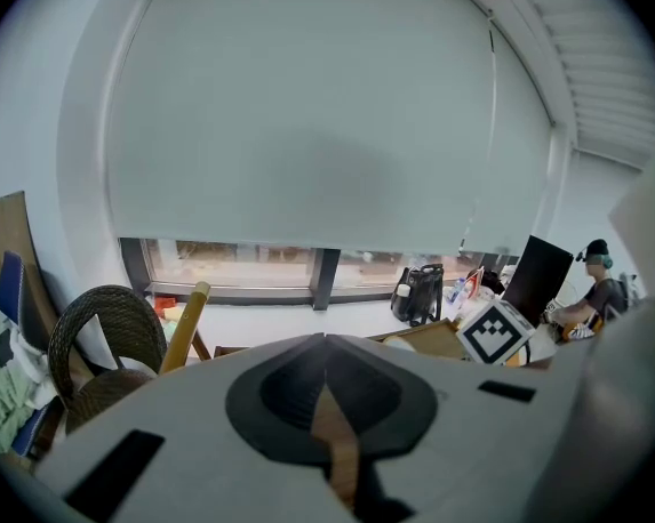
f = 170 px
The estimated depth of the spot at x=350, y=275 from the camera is 110 cm.
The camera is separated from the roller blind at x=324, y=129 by 46 cm.
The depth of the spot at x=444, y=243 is 86 cm.
